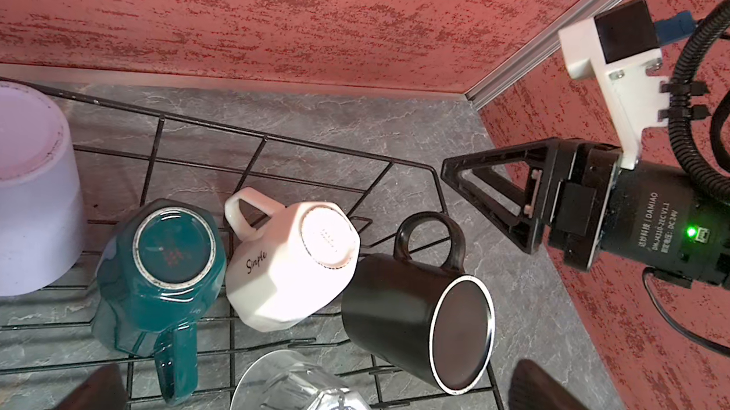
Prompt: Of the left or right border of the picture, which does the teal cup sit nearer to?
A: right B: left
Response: B

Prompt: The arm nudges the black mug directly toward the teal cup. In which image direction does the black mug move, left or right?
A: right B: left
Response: B

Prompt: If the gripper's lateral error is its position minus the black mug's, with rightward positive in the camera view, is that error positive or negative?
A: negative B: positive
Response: A

